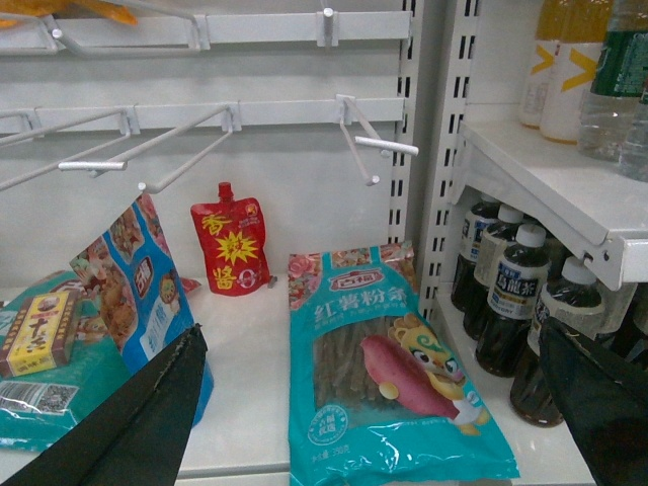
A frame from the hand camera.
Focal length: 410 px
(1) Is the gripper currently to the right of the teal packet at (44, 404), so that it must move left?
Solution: Yes.
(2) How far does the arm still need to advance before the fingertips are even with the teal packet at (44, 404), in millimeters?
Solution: ~184 mm.
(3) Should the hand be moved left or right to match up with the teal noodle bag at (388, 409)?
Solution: Right.
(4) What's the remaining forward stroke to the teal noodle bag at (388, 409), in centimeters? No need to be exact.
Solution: ~18 cm.
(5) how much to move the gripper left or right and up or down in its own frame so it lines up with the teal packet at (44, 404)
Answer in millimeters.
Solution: 282 mm to the left, 252 mm down.
